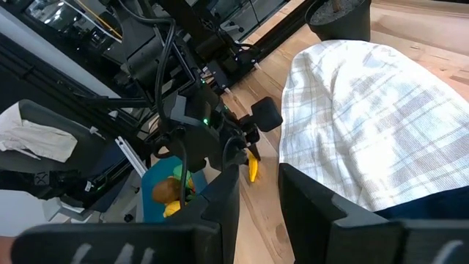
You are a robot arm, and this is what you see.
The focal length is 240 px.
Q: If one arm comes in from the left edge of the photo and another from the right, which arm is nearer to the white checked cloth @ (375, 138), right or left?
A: Right.
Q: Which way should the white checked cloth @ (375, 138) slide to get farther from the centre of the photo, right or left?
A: Right.
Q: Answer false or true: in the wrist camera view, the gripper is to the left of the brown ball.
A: False.
